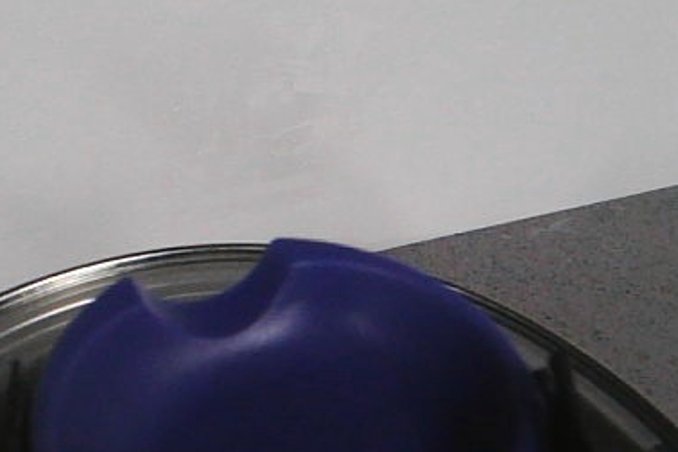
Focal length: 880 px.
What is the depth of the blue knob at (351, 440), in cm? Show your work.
True size ~ 5.8 cm
Endpoints: (34, 440), (544, 440)
Size in pixels = 544 - 34 = 510 px
Depth = focal length * true size / size in pixels = 880 * 5.8 / 510 = 10.0 cm
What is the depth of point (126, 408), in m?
0.110
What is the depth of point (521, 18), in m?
0.420
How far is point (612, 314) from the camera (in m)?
0.421
